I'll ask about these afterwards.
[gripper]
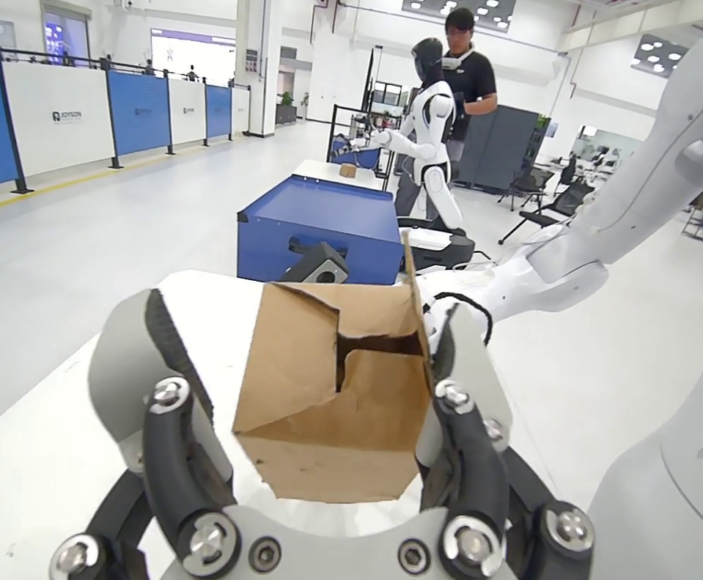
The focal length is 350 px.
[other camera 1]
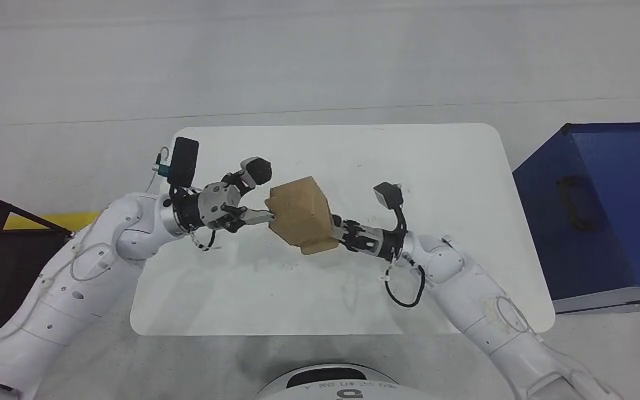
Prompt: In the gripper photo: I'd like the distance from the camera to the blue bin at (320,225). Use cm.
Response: 88.6

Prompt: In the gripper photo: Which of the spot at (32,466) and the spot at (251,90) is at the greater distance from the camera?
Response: spot at (251,90)

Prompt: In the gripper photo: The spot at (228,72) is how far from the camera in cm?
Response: 638.0

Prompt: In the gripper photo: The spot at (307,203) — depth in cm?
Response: 105.0

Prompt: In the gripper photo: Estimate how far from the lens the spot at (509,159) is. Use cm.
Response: 573.4

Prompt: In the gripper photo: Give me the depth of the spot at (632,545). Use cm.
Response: 32.0

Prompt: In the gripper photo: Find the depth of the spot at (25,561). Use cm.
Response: 26.8

